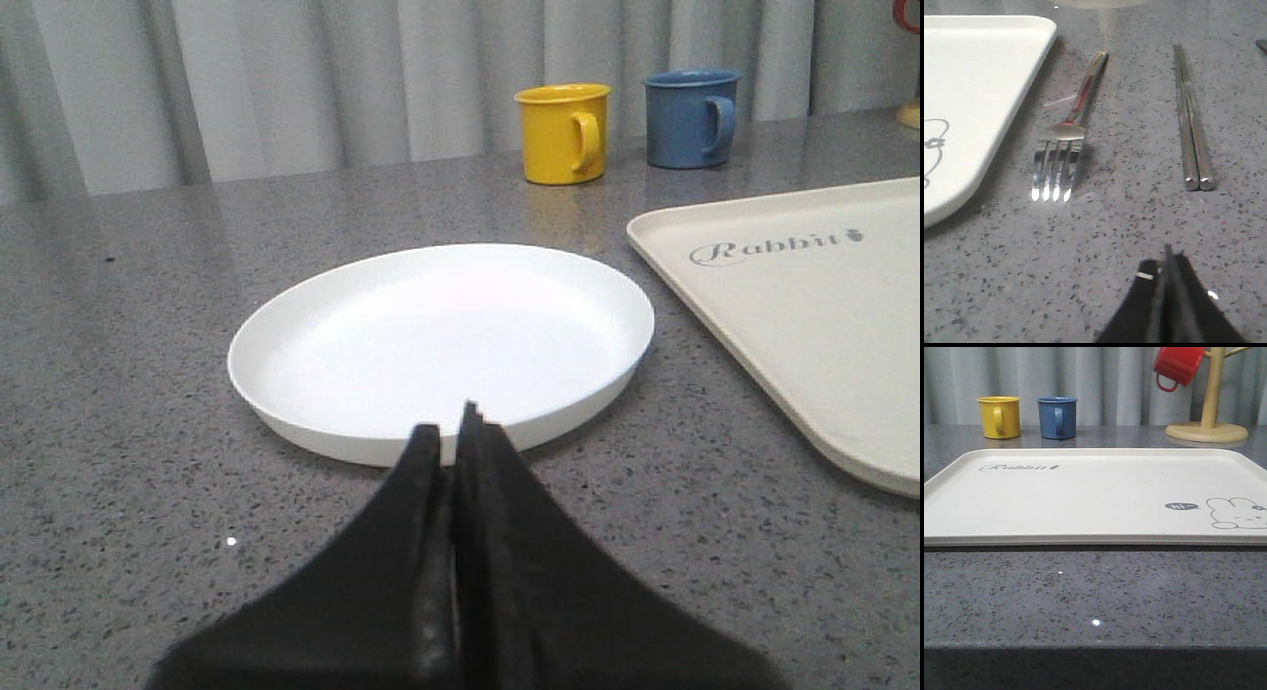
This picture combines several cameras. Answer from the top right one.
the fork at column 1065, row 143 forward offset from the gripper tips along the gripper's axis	121 millimetres.
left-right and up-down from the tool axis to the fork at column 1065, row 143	Left by 51 millimetres and up by 2 millimetres.
